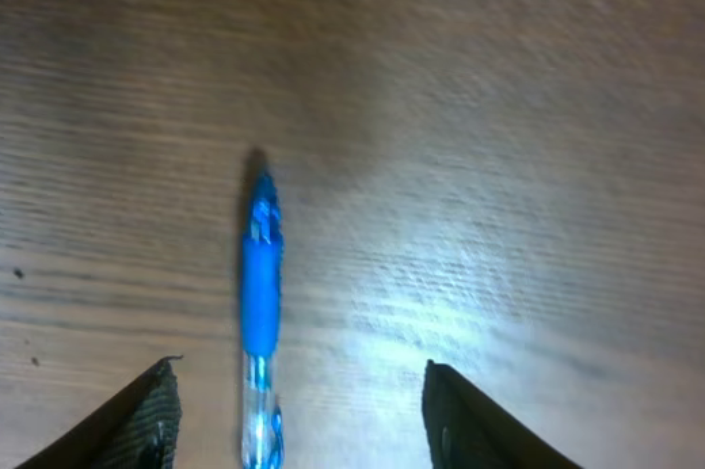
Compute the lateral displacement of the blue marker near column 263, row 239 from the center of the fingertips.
That's 1.1 cm left.
